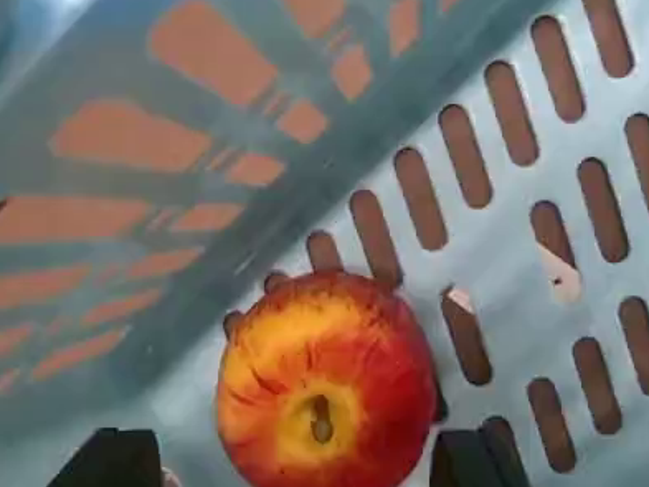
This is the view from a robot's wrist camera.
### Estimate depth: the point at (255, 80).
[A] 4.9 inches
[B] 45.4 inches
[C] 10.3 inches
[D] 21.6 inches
A

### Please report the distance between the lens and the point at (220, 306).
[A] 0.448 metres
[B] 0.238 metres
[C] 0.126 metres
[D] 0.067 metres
B

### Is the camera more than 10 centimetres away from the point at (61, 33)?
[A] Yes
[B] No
B

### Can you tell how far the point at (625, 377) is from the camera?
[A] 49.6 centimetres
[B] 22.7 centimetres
B

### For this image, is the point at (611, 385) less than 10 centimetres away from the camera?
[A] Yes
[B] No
B

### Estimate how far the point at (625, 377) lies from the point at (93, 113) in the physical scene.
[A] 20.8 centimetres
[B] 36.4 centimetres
A

